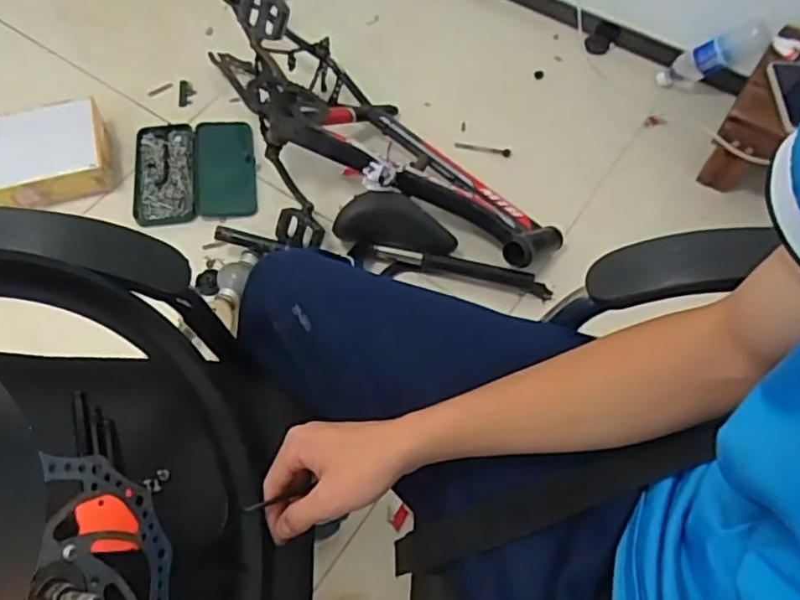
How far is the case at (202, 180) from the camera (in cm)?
130.8
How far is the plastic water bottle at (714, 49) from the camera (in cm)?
135.5
